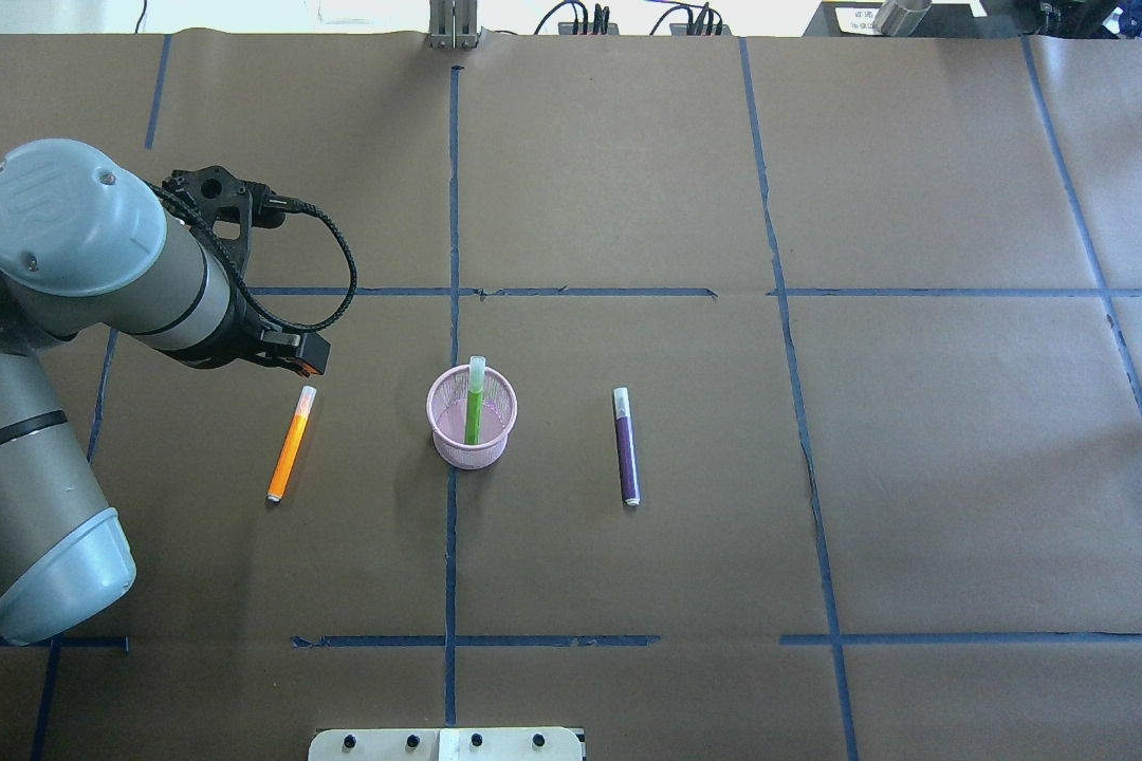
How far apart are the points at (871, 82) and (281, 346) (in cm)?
91.4
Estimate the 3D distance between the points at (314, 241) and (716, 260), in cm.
50.0
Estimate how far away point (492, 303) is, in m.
0.893
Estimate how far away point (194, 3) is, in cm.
119.5
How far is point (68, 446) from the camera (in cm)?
41.1
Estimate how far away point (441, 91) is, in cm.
100.5
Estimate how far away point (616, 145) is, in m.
0.973
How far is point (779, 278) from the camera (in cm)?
90.6
